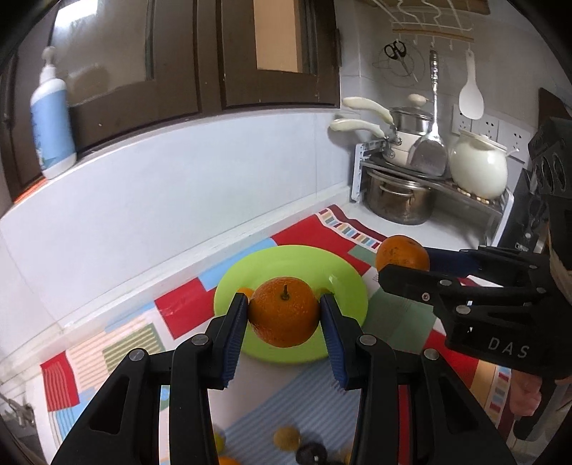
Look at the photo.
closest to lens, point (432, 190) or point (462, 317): point (462, 317)
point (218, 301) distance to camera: 11.3 inches
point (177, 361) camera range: 2.3 inches
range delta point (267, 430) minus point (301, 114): -7.7 inches
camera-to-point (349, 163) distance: 20.7 inches
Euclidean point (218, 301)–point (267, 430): 7.1 inches
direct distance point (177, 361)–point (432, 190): 21.0 inches
